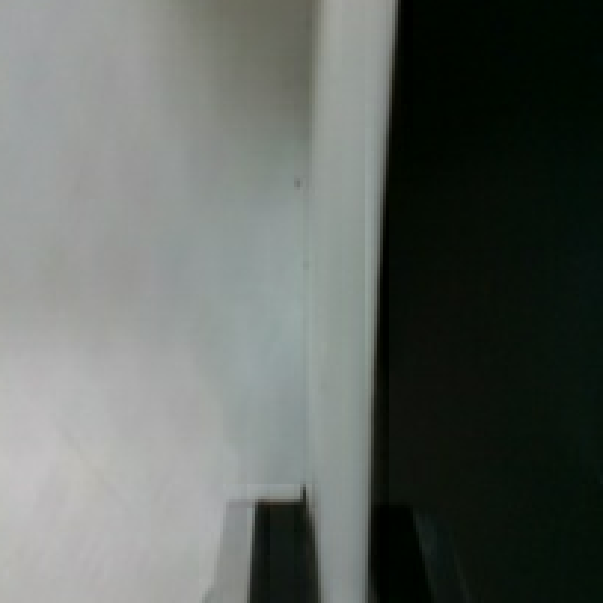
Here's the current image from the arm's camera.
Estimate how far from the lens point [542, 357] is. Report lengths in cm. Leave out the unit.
10.4
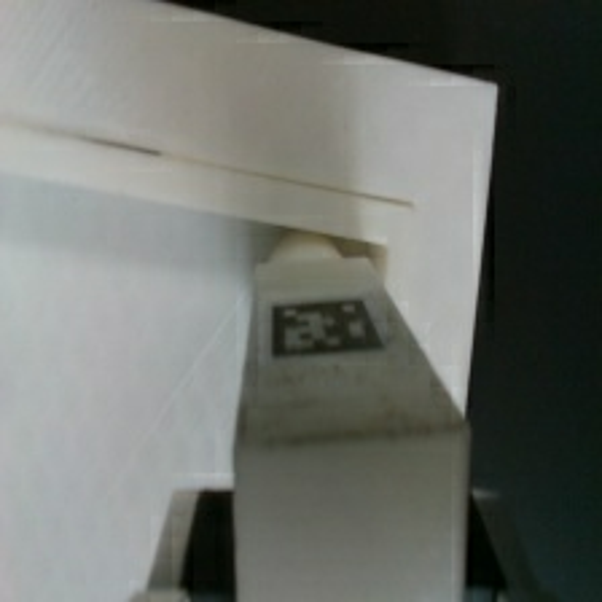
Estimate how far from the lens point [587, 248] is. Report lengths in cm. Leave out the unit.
14.9
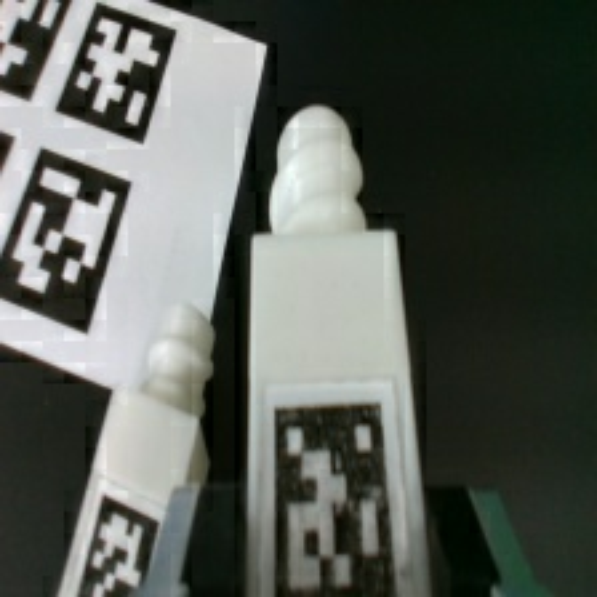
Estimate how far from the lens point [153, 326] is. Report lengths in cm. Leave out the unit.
18.7
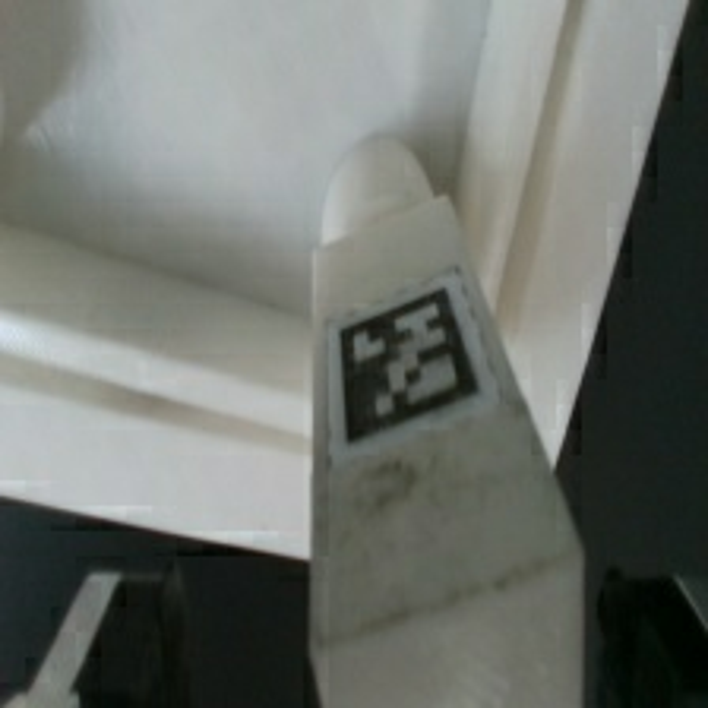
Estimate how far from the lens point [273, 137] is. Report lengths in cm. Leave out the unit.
13.3
